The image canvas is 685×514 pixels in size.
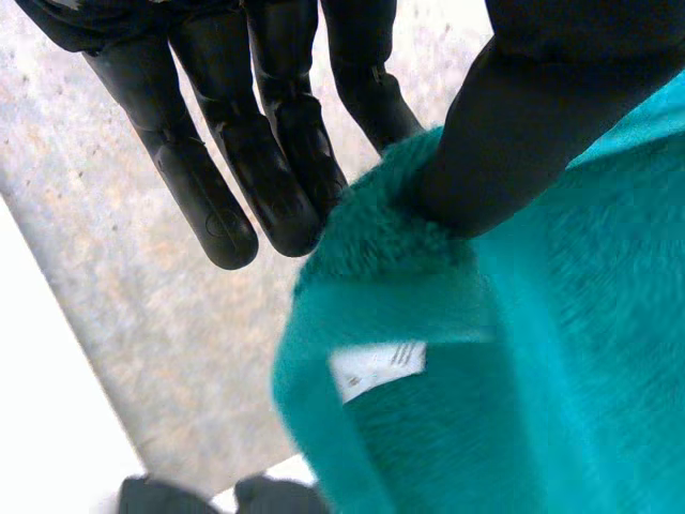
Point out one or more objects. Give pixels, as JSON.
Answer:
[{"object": "label", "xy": [376, 369]}]

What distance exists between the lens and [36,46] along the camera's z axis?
23.77 inches

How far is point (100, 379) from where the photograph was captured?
65.4 cm

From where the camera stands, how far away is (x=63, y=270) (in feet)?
2.079

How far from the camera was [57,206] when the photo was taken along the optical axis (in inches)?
24.61

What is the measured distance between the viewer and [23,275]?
582 mm

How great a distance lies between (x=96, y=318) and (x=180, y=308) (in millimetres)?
125

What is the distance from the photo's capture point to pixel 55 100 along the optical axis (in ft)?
2.011

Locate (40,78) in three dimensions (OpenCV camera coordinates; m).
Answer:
(-0.443, -0.266, 0.608)

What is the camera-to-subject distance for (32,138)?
2.008ft

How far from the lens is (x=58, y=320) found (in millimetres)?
616

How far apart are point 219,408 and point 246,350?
0.106 metres

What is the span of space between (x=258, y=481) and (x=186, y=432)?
0.190 meters

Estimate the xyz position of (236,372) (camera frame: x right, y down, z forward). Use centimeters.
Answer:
(-17.8, 18.4, 69.4)

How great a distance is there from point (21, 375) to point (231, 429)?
32.0 cm
